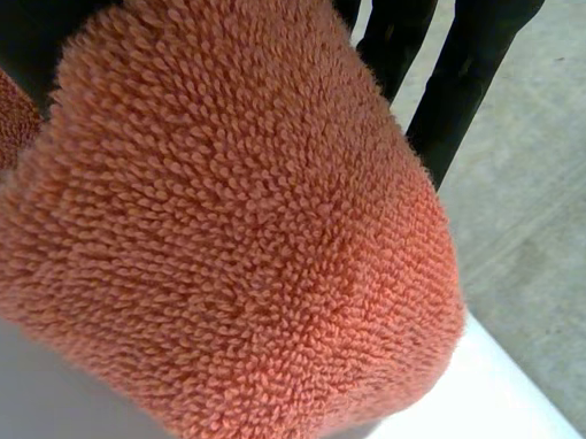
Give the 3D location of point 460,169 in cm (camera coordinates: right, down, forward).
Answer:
(24.0, -7.2, 66.1)

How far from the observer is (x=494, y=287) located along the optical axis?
2.024 ft

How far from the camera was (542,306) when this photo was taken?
1.926 ft

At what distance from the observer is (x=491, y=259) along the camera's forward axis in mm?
624

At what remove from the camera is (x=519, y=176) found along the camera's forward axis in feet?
2.032

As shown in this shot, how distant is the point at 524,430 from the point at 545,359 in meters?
0.252

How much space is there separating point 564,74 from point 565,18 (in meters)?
0.079

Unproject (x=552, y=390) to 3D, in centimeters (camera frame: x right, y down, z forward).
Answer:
(31.5, 20.8, 57.1)

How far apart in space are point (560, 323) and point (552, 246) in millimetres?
95

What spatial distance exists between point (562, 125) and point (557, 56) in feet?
0.319

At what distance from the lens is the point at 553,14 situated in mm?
624

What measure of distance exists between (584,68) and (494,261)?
0.910 feet

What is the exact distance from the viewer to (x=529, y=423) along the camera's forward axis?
392 millimetres

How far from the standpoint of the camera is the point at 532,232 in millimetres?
604

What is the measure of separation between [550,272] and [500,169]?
14.9 centimetres

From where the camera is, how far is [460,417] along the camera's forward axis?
0.909ft

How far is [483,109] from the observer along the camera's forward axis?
25.77 inches

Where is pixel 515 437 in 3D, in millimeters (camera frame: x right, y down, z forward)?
(157, 154, 331)
